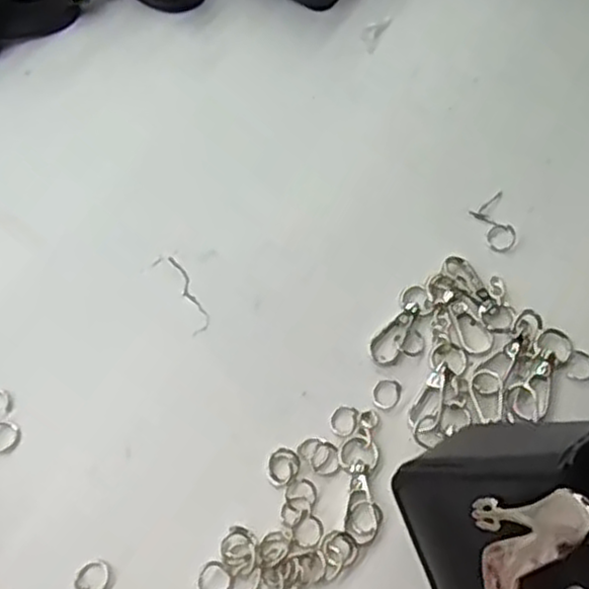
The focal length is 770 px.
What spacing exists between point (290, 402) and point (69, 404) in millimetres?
92

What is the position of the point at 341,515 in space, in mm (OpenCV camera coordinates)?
(18, 82, 285)

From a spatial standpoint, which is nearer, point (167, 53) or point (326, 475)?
point (326, 475)

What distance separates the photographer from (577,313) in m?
0.309

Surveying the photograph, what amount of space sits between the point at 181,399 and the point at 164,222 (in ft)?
0.282

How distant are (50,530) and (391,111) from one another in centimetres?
23.9

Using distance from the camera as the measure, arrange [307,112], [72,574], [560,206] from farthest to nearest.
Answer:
1. [307,112]
2. [560,206]
3. [72,574]

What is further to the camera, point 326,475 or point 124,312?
point 124,312

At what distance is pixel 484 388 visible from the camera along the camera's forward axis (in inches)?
11.84

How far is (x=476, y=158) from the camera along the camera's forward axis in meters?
0.354

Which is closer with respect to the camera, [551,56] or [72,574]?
[72,574]

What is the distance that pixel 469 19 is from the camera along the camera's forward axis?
1.286 ft

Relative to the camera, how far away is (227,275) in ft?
1.110

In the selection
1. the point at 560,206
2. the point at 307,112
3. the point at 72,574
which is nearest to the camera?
the point at 72,574

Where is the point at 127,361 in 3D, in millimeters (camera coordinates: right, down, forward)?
(-70, 28, 326)

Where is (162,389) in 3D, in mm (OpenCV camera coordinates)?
(-54, 39, 318)

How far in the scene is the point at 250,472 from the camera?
29.8 cm

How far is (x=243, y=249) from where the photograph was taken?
0.342 m

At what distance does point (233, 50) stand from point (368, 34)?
70 mm

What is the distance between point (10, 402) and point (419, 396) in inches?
6.59

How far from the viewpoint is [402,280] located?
0.326m

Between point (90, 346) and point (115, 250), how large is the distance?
4.7 cm

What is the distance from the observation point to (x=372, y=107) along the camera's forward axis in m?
0.372
